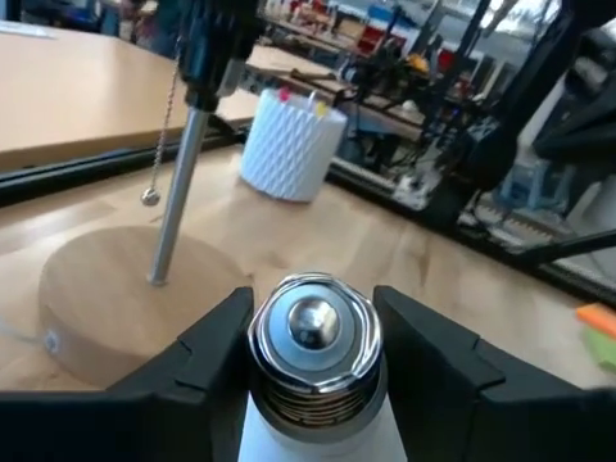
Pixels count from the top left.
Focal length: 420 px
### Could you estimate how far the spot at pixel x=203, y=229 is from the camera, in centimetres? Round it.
42 cm

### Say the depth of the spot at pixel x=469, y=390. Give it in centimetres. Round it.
6 cm

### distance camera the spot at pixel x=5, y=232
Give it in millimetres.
309 mm

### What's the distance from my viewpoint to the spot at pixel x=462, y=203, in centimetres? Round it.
66 cm

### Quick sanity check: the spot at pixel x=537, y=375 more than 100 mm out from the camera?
no

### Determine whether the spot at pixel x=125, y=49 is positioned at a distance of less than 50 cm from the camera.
no

